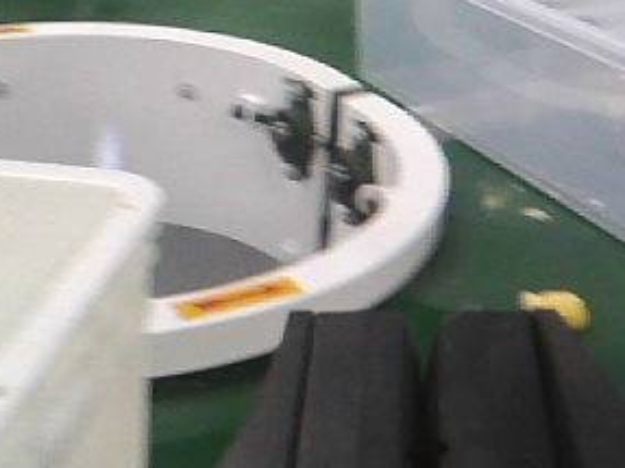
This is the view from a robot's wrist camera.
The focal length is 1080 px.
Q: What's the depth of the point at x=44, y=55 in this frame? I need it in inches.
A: I'd estimate 47.6in.
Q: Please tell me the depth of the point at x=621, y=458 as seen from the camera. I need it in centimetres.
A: Close to 9.4cm.
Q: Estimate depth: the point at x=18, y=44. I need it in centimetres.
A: It's about 119.6cm away.
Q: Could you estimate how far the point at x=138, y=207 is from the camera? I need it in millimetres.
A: It's 419mm away.
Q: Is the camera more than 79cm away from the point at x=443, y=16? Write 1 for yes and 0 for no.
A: 1
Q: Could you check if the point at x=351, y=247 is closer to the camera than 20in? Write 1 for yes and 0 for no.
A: 0
